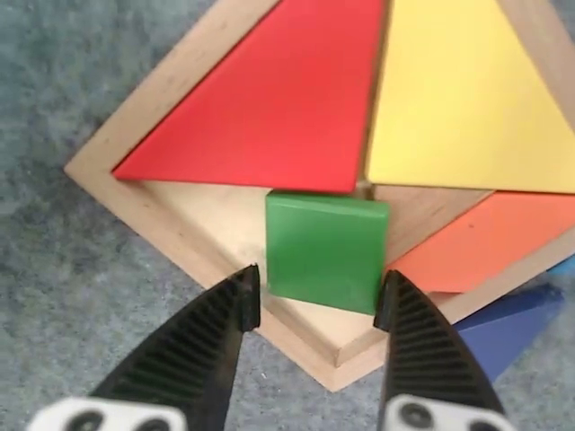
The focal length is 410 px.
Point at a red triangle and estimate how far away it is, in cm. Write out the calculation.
Location: (278, 100)
Edges: (243, 184), (253, 28)
Size in the image = √((253 − 243)² + (184 − 28)²) = 156 px
Actual size ≈ 4.0 cm
Distance from the camera = focal length × actual size / size in the image = 410 × 4.0 / 156 = 10.5 cm
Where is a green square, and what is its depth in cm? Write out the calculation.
Location: (329, 251)
Edges: (266, 246), (384, 258)
Size in the image = √((384 − 266)² + (258 − 246)²) = 119 px
Actual size ≈ 3.5 cm
Distance from the camera = focal length × actual size / size in the image = 410 × 3.5 / 119 = 12.1 cm
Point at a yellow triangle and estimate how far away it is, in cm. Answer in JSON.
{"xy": [457, 100], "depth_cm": 10.3}
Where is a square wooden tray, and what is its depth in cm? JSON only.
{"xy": [180, 224], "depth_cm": 12.7}
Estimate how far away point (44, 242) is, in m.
0.136
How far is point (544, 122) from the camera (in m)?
0.105
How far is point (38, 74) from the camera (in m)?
0.113
